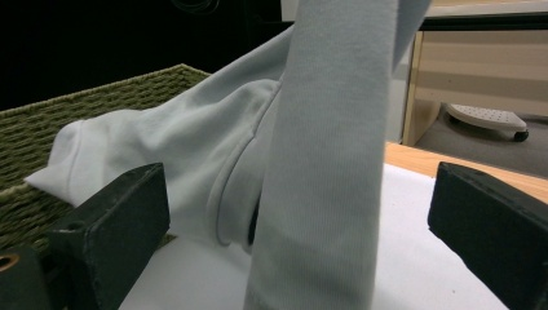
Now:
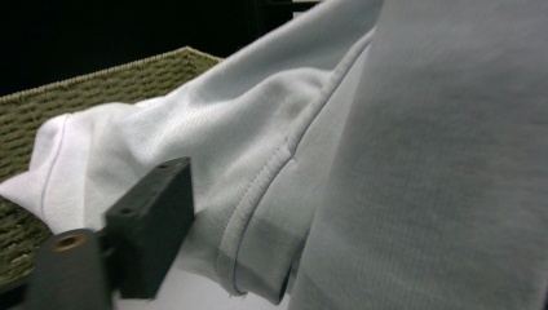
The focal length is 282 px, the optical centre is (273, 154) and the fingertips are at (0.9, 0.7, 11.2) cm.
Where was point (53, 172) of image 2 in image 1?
[76, 163]
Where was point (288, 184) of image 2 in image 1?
[252, 154]
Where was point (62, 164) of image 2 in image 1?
[82, 157]
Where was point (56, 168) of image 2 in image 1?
[77, 160]
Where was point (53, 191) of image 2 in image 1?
[76, 178]
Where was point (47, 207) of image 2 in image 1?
[72, 189]
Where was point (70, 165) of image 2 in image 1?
[88, 158]
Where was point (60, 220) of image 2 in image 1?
[83, 198]
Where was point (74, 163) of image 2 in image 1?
[92, 156]
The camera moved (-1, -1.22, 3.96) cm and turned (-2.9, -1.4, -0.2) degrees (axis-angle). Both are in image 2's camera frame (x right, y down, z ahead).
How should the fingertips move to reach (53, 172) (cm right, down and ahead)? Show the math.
Same point in image 1: (76, 163)
Lens distortion: small
Without the rotation = (76, 163) rotated by (2.9, 1.4, 0.2) degrees = (86, 148)
Shift in x = 86 - 53 = 33 px
Pixels from centre = 86 - 273 = -187 px
Depth = (focal length * move right - pixels from centre * move ahead) / shift = (282 * (-1) - (-187) * 3.96) / 33 = (-282 - (-740.52)) / 33 = 458.52 / 33 = 13.9 cm
Right of the camera ~ -11.0 cm
Down from the camera ~ 0.9 cm
From the fingertips = (right, down, depth) - fingertips = (-11.0, 0.9, 13.9) - (0.9, 0.7, 11.2) = (-11.9, 0.2, 2.7) cm
Would closing now pinch that exact spot? no
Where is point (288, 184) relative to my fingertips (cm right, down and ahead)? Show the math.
Same point in image 1: (252, 154)
Lens distortion: small
Without the rotation = (252, 154) rotated by (2.9, 1.4, 0.2) degrees = (259, 140)
Shift in y = 140 - 184 = -44 px
Pixels from centre = 140 - 154 = -14 px
Depth = (focal length * move down - pixels from centre * move ahead) / shift = (282 * (-1.22) - (-14) * 3.96) / (-44) = (-344.04 - (-55.44)) / (-44) = -288.6 / (-44) = 6.6 cm
Right of the camera = (x - centre x) * depth / focal length = (288 - 273) * 6.6 / 282 = 0.4 cm
Down from the camera = (y - centre y) * depth / focal length = (184 - 154) * 6.6 / 282 = 0.7 cm
From the fingertips = (right, down, depth) - fingertips = (0.4, 0.7, 6.6) - (0.9, 0.7, 11.2) = (-0.5, 0.0, -4.6) cm
Would closing now pinch that exact spot? maybe
